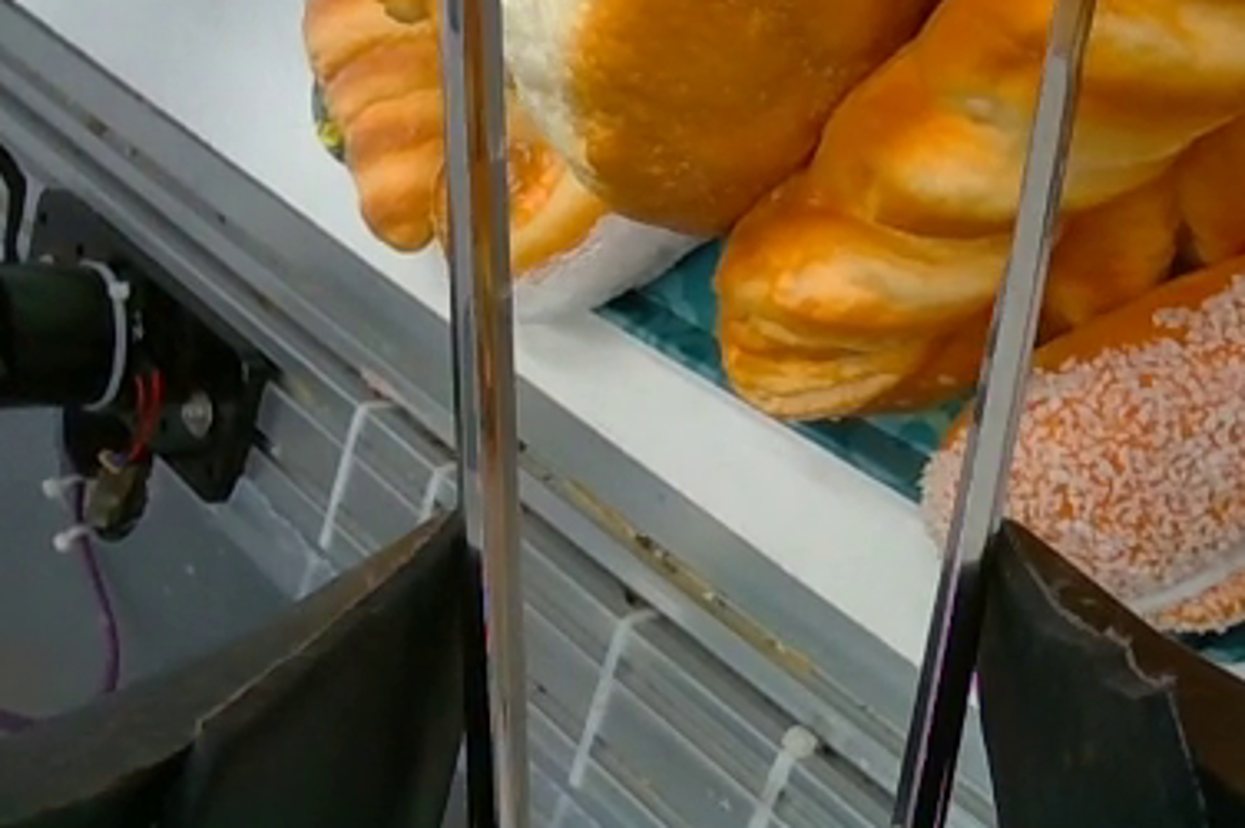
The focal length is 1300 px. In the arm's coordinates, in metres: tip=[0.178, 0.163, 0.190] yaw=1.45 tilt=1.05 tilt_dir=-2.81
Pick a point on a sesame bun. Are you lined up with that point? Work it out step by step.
Sesame bun: at (1220, 425)
Where the gripper would land if lowered straight down: (1116, 491)
Gap right in the image ≈ 0.019 m
Gap up in the image ≈ 0.012 m
Image right, in the arm's axes = (cos(yaw), sin(yaw)) = (cos(1.45), sin(1.45)) = (0.121, 0.993)
Image up, in the arm's axes = (-sin(yaw), cos(yaw)) = (-0.993, 0.121)
Move = gap right · image right + gap up · image up = 0.019 · (0.121, 0.993) + 0.012 · (-0.993, 0.121) = (-0.010, 0.020) m
New position = tip + move = (0.178, 0.163) + (-0.010, 0.020) = (0.168, 0.183) m
Distance to move = √((-0.010)² + 0.020²) = 0.022 m
Lined up (within 0.02 m)? 0.022 ≥ 0.02, so no
